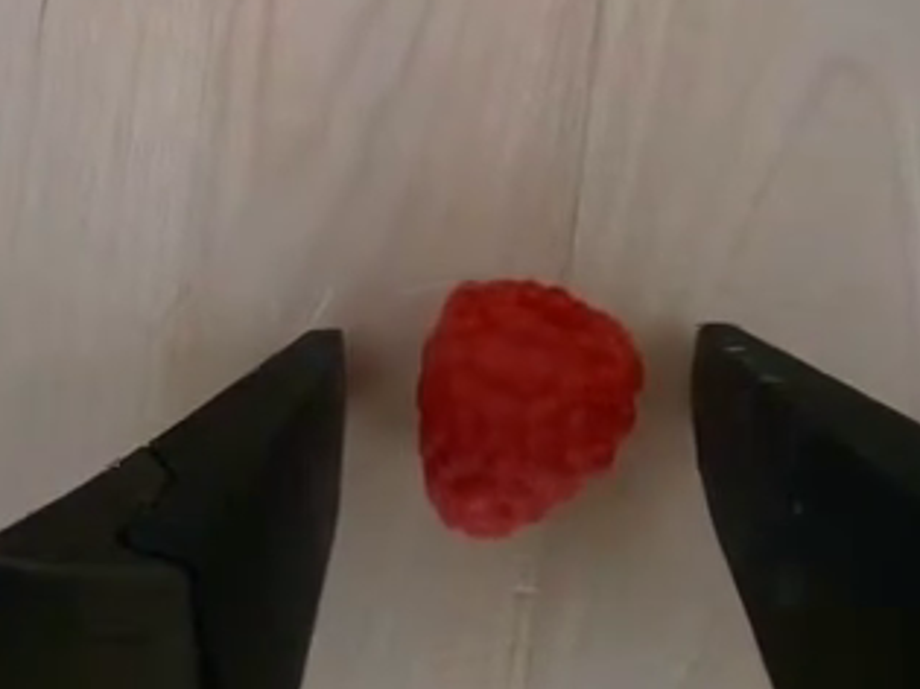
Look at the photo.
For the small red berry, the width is 2.3 cm.
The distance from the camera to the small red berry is 9.6 cm.
